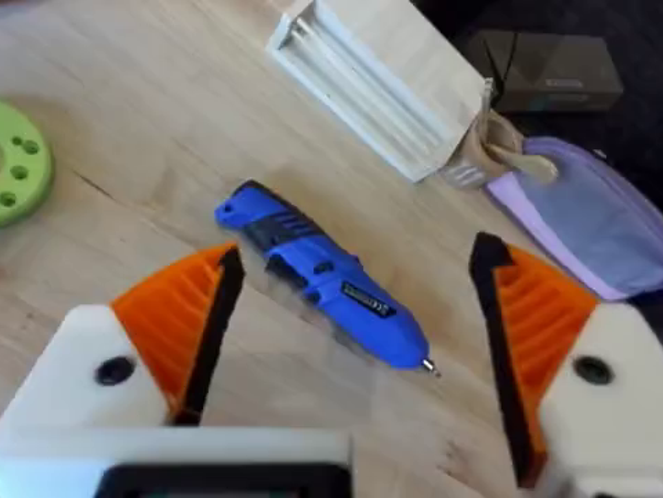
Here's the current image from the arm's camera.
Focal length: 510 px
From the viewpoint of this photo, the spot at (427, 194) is 512 mm away.
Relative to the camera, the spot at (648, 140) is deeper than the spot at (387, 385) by 1721 mm.
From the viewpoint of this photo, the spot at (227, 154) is 436 mm away.
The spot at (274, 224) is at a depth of 397 mm.
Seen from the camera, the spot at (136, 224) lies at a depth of 391 mm.
